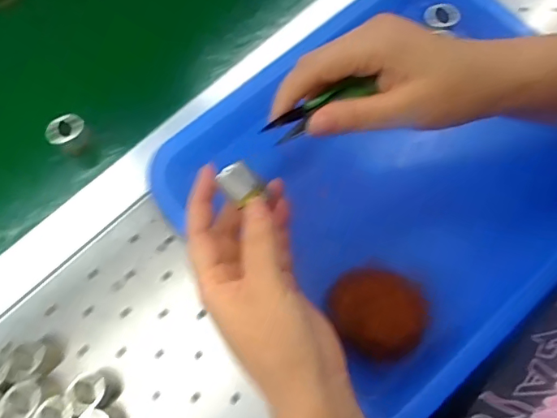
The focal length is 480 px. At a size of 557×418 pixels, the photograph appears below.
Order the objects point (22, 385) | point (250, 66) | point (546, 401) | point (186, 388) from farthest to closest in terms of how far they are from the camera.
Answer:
1. point (250, 66)
2. point (186, 388)
3. point (22, 385)
4. point (546, 401)

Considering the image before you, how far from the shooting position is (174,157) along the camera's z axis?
358 millimetres

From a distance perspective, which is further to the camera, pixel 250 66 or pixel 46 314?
pixel 250 66

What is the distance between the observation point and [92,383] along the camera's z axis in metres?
0.313

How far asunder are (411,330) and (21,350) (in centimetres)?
26.2

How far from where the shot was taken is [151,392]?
0.341m

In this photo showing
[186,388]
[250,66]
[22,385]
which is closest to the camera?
[22,385]

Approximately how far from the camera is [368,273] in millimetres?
361

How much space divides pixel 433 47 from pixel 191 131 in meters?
0.184

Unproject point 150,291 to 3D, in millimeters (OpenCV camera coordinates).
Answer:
(-95, 62, 359)

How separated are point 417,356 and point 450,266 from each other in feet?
0.242

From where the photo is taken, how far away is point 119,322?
0.351 metres

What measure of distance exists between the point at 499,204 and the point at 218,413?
0.266 meters

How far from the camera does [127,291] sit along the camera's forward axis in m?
0.358

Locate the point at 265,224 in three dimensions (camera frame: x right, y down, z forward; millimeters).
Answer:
(-7, 9, 272)

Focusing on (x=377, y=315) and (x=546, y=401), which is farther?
(x=377, y=315)

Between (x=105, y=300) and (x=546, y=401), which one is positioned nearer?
(x=546, y=401)

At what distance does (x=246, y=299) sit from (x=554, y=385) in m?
0.164

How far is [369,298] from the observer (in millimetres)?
352

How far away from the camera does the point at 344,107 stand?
0.852 feet

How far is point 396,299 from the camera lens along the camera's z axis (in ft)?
1.159

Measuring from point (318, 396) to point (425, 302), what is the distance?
134mm

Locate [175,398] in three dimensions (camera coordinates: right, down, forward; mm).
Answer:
(-72, 133, 341)
